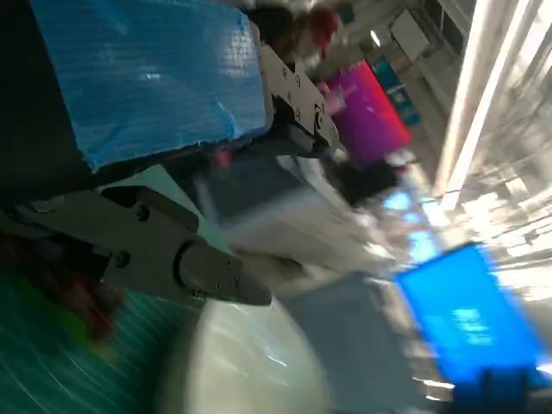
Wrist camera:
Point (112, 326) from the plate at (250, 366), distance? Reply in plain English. Taking depth into account, point (112, 326) and the plate at (250, 366) are 0.20 meters apart.
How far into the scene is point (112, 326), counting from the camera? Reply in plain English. The camera sees point (112, 326) at a depth of 0.25 meters.
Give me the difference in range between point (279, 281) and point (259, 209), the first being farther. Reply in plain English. From the viewpoint, point (279, 281) is farther than point (259, 209) by approximately 0.60 meters.
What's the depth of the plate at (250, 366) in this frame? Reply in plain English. The scene depth at the plate at (250, 366) is 0.40 meters.
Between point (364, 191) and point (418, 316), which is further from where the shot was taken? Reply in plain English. Of the two, point (418, 316) and point (364, 191), the farther is point (364, 191).
